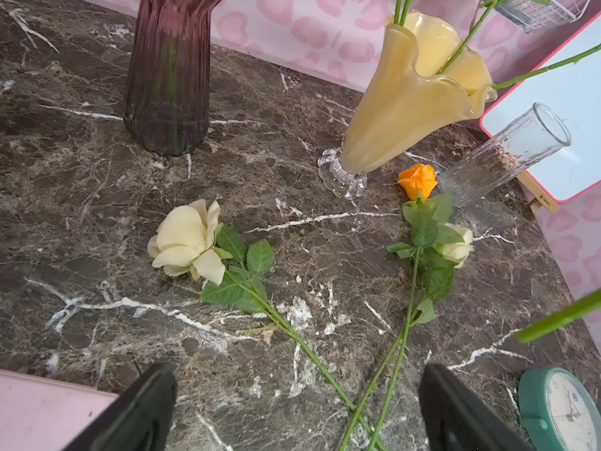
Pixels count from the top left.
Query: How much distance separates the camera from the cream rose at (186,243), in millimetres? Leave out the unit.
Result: 309
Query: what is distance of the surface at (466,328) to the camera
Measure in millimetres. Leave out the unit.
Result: 486
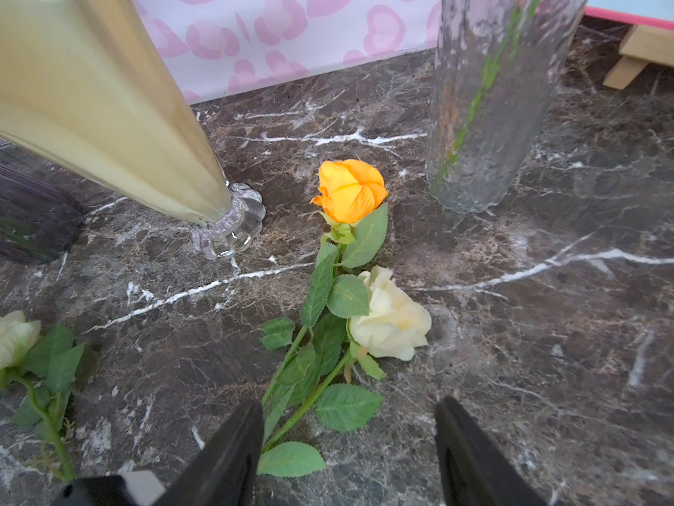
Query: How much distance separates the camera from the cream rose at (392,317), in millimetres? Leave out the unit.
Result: 206
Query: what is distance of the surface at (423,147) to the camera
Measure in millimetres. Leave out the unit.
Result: 316
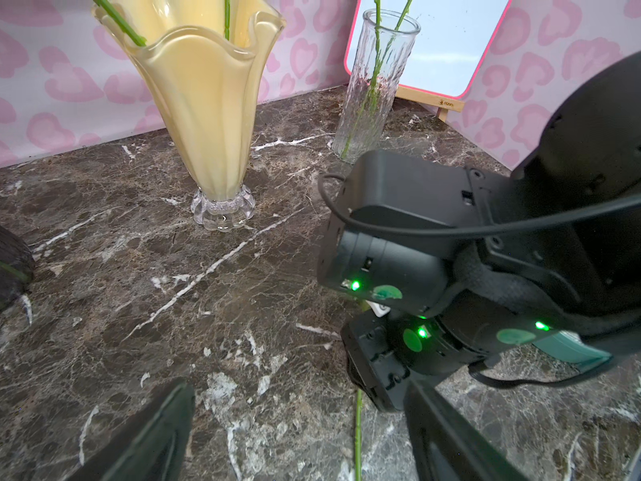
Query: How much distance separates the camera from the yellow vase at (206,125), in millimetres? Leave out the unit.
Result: 243
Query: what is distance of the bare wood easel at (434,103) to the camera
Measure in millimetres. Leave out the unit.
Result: 606
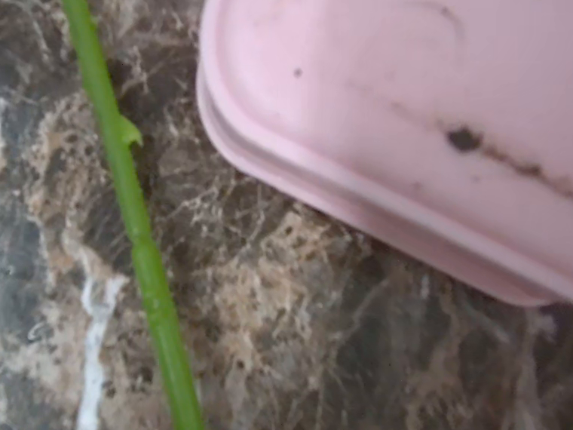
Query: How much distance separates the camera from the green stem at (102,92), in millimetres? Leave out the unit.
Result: 98
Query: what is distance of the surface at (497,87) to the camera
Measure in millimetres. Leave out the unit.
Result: 84
